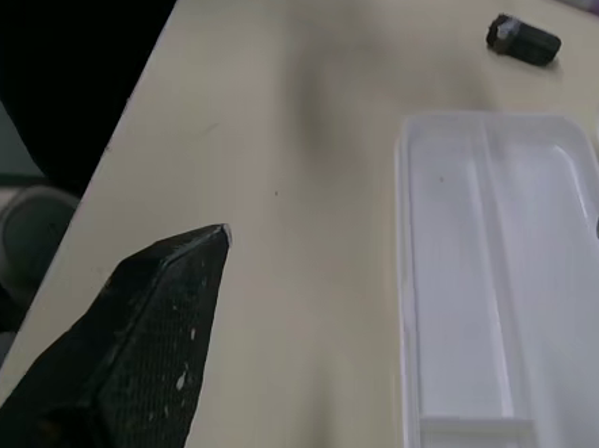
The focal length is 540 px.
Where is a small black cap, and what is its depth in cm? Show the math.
Position in the image: (525, 38)
Edge pixels: (490, 28), (554, 56)
Apparent size = sqrt((554 - 490)**2 + (56 - 28)**2) = 70 px
True size ~ 3.8 cm
Depth = focal length * true size / apparent size = 540 * 3.8 / 70 = 29.3 cm
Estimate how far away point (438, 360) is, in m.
0.19
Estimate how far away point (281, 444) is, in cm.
17.4
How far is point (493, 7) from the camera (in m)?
0.33
